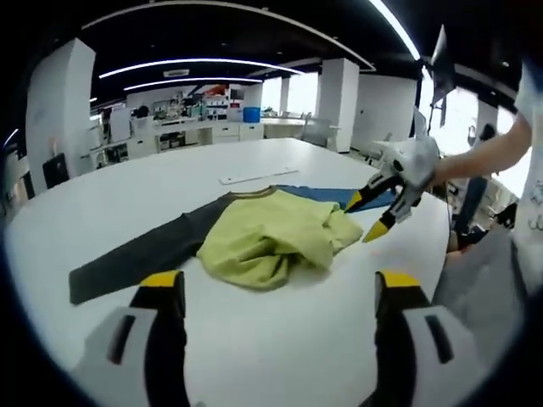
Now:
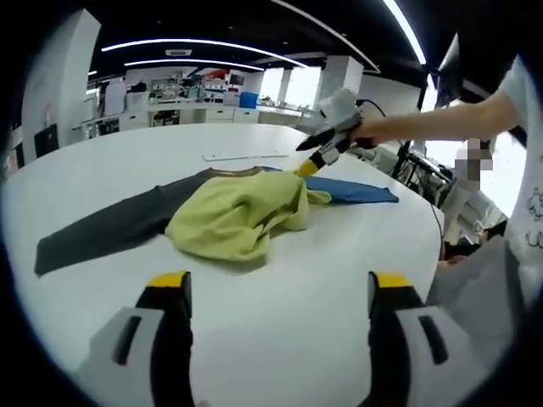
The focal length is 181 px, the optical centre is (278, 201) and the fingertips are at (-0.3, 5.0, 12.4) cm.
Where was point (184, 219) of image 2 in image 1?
[214, 243]
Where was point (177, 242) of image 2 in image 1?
[209, 267]
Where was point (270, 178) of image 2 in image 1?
[286, 196]
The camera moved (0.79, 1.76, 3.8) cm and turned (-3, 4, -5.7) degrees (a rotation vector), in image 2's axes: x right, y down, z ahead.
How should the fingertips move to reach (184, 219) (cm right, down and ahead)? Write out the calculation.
Same point in image 1: (214, 243)
Lens distortion: too large to triangulate
Depth ≈ 24.8 cm
Right of the camera ≈ -14.3 cm
Down from the camera ≈ 2.7 cm
From the fingertips = (right, down, depth) - fingertips = (-14.3, 2.7, 24.8) - (-0.3, 5.0, 12.4) = (-14.0, -2.3, 12.4) cm
Would the fingertips close on that exact spot? no
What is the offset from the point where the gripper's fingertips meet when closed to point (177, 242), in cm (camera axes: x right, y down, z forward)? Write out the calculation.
Same point in image 1: (209, 267)
Lens distortion: too large to triangulate
Depth ≈ 20.8 cm
Right of the camera ≈ -13.3 cm
Down from the camera ≈ 5.5 cm
From the fingertips = (right, down, depth) - fingertips = (-13.3, 5.5, 20.8) - (-0.3, 5.0, 12.4) = (-13.0, 0.5, 8.4) cm
Would the fingertips close on that exact spot? no
